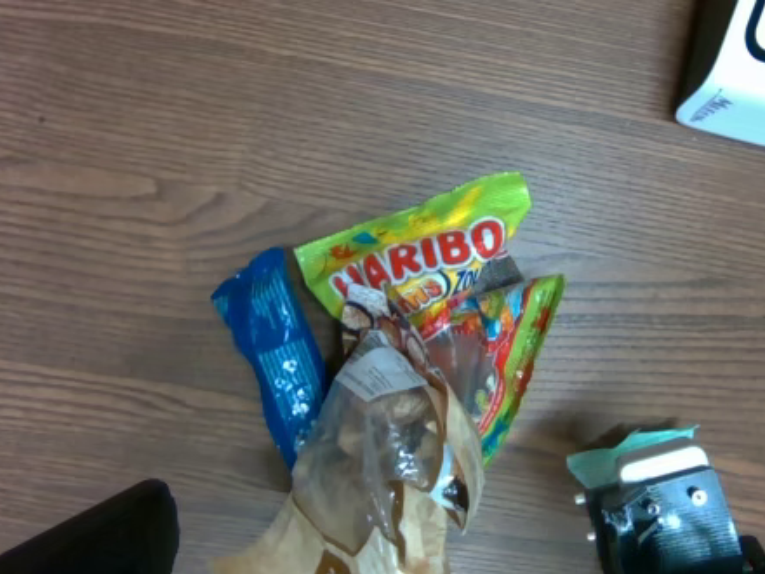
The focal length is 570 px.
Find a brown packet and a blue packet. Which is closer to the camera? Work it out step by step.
Brown packet: at (346, 564), depth ≈ 27.5 cm
Blue packet: at (252, 296), depth ≈ 30.4 cm
Depths: 27.5 < 30.4
Closer: brown packet
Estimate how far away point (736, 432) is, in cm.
39.1
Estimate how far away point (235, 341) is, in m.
0.32
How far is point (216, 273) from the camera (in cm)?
34.8
